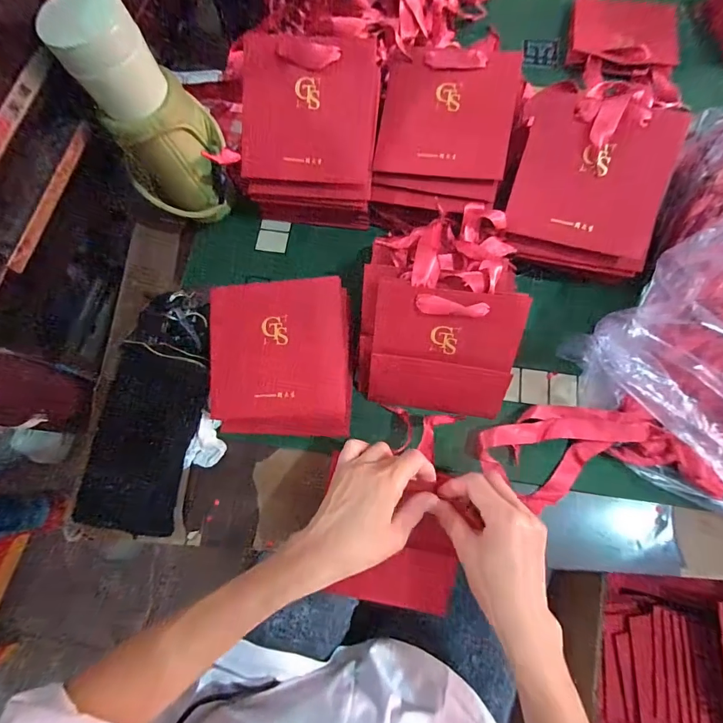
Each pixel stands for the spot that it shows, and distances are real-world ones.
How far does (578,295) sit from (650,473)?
201 mm

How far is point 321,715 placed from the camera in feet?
1.203

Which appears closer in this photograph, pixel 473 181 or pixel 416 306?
pixel 416 306

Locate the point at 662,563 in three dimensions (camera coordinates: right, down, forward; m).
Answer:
(0.287, 0.192, 0.362)

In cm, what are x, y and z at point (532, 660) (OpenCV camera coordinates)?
(12.7, 22.2, 28.1)

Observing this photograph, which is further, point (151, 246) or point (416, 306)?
point (151, 246)

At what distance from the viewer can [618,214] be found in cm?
38.1

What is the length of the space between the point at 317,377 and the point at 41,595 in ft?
2.940

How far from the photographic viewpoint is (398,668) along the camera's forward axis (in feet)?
1.396

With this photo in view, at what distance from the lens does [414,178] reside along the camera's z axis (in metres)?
0.423

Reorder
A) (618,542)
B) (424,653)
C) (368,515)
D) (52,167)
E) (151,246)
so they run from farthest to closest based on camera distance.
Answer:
(151,246)
(424,653)
(618,542)
(52,167)
(368,515)

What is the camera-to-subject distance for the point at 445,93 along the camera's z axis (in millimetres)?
412

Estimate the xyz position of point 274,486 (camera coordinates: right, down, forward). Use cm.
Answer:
(-9.5, 13.5, 41.2)

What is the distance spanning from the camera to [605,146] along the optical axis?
14.75 inches

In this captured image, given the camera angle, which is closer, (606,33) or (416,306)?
(416,306)

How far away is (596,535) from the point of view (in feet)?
1.308

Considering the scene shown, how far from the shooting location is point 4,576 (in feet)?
2.409

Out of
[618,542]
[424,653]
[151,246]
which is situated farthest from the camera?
[151,246]

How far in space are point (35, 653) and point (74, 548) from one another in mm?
209

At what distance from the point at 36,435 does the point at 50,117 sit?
791 mm

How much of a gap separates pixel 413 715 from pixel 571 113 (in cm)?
63.0

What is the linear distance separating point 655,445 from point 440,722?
14.01 inches

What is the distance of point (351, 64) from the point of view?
15.44 inches
